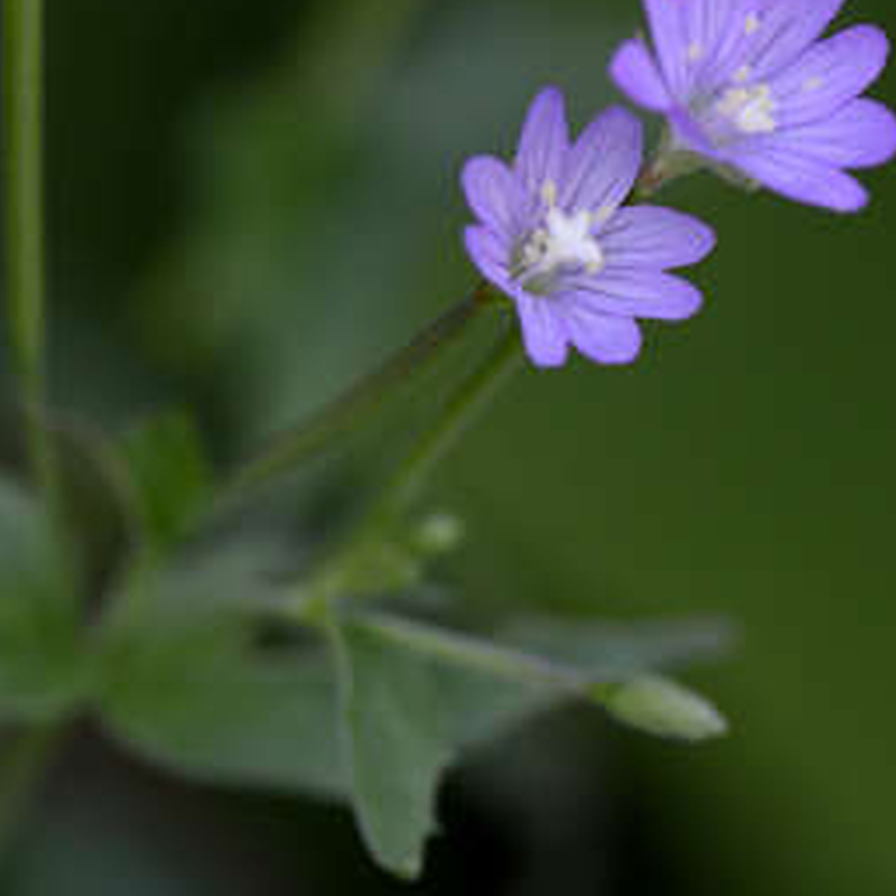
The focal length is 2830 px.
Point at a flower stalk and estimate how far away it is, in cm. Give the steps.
Location: (369, 393)
Edges: (225, 498), (502, 295)
Span in pixels = sqrt((502 - 225)^2 + (498 - 295)^2) = 343 px
Physical span ≈ 1.3 cm
Distance = focal length * physical span / span in pixels = 2830 * 1.3 / 343 = 10.7 cm
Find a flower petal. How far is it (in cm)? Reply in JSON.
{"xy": [719, 5], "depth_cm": 10.7}
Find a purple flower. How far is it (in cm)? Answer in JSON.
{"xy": [761, 75], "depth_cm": 11.0}
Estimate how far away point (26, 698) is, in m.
0.12
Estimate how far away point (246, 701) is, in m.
0.13
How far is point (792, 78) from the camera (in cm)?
11.0
